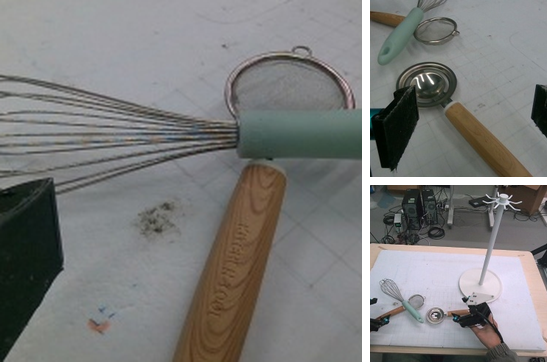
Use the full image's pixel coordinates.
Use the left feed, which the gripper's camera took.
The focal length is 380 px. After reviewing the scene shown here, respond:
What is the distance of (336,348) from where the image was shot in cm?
14.1

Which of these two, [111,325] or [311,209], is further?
[311,209]

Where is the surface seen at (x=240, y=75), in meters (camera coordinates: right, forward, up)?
(0.034, 0.213, 0.061)

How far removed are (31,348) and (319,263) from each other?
0.124 m

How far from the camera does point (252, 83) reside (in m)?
0.219

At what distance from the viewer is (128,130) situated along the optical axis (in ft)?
0.740

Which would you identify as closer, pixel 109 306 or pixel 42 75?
pixel 109 306

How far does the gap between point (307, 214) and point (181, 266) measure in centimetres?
6.6

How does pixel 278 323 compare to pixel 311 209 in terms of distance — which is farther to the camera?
pixel 311 209

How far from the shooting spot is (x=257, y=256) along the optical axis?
146 mm

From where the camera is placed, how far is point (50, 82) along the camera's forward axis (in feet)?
0.858

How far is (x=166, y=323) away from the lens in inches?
6.01

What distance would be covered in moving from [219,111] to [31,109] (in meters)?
0.120

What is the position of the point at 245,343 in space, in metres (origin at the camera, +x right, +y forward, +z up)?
(0.025, 0.145, -0.063)

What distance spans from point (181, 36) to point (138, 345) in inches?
8.86

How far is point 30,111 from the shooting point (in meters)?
0.242

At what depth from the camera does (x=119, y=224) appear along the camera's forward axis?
0.602ft
